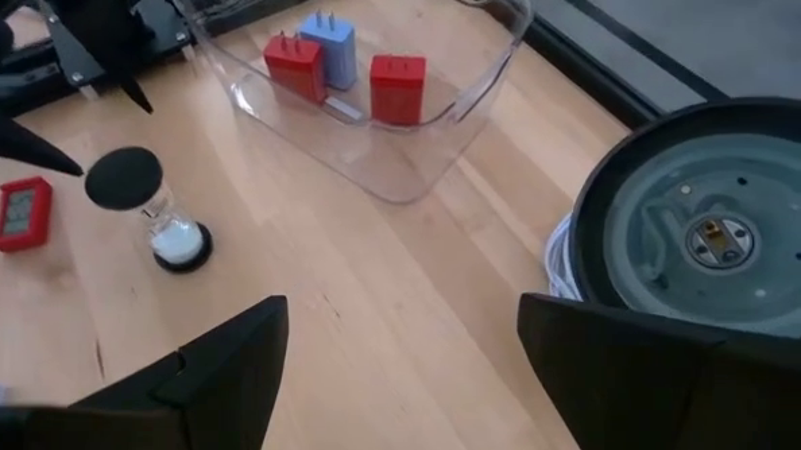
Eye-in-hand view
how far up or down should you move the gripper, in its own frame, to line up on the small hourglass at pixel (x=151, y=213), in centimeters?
down 2.6
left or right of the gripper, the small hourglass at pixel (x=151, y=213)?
left
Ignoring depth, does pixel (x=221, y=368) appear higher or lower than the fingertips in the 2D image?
lower
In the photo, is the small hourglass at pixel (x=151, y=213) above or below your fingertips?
above
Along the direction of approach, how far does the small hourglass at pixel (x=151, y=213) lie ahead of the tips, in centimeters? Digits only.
17.7
